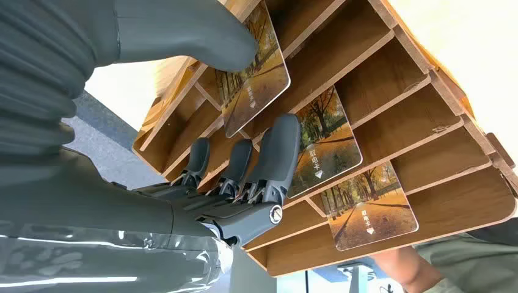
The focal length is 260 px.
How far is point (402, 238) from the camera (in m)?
0.173
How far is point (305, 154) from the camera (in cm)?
15.5
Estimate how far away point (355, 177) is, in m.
0.175
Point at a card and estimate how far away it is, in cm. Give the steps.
Location: (371, 217)
Opposite edges: (330, 226), (404, 195)
Size in pixels = √((404 - 330)² + (226 - 195)²) = 80 px
Physical size ≈ 5.2 cm
Depth = focal length × physical size / size in pixels = 260 × 5.2 / 80 = 16.9 cm
